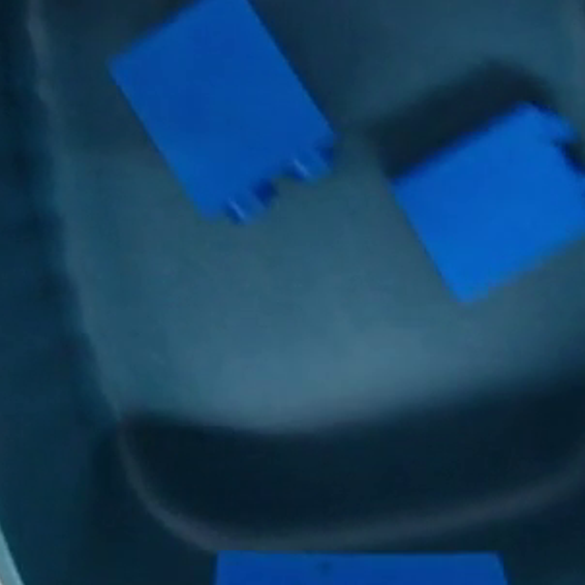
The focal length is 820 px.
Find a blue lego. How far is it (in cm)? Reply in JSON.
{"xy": [212, 88], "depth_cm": 15.8}
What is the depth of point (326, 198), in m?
0.20
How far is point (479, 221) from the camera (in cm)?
18.2
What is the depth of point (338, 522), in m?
0.21
